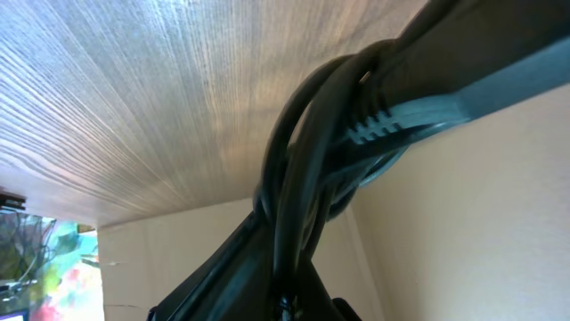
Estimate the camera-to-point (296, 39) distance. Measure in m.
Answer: 0.271
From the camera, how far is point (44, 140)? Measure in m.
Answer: 0.329
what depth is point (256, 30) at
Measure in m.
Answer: 0.248
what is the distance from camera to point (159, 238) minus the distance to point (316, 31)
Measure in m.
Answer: 0.588
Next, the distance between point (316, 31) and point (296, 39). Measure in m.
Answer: 0.020
